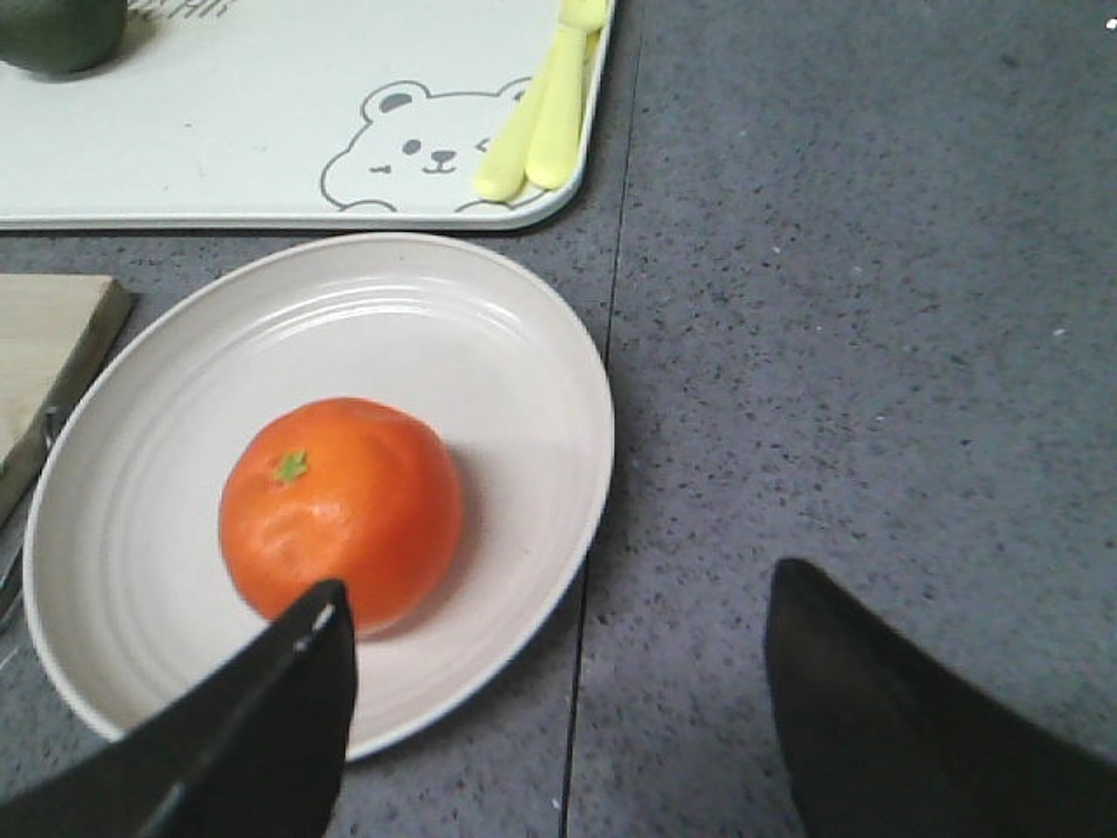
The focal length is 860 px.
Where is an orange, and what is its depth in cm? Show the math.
Position in the image: (342, 493)
Endpoints: (221, 493), (459, 533)
Span in the image = sqrt((459 - 221)^2 + (533 - 493)^2) = 241 px
Physical span ≈ 7.1 cm
Depth = focal length * physical span / span in the image = 860 * 7.1 / 241 = 25.3 cm
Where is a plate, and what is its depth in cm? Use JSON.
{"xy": [431, 327], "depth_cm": 34.0}
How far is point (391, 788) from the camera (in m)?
0.25
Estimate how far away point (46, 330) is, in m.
0.36
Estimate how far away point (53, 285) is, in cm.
37.3
